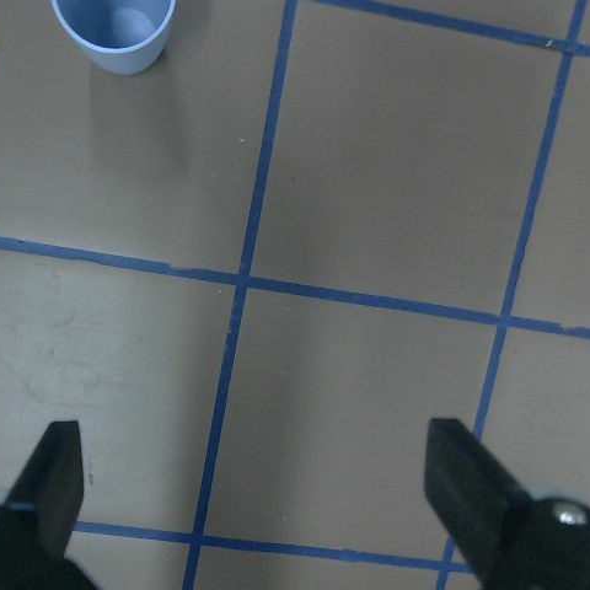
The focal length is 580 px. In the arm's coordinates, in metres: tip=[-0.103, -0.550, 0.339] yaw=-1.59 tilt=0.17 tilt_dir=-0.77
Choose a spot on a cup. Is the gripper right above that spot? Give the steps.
Cup: pixel (121, 33)
Going straight down, the gripper lands at: (189, 305)
Error right in the picture ≈ -0.052 m
Error up in the picture ≈ 0.221 m
Picture right, in the arm's axes = (cos(yaw), sin(yaw)) = (cos(-1.59), sin(-1.59)) = (-0.019, -1.000)
Picture up, in the arm's axes = (-sin(yaw), cos(yaw)) = (1.000, -0.019)
Move = error right × picture right + error up × picture up = -0.052 × (-0.019, -1.000) + 0.221 × (1.000, -0.019) = (0.222, 0.048) m
Goal = tip + move = (-0.103, -0.550) + (0.222, 0.048) = (0.119, -0.502) m
Length of the move = √(0.222² + 0.048²) = 0.227 m
Lined up (within 0.02 m)? 0.227 ≥ 0.02, so no
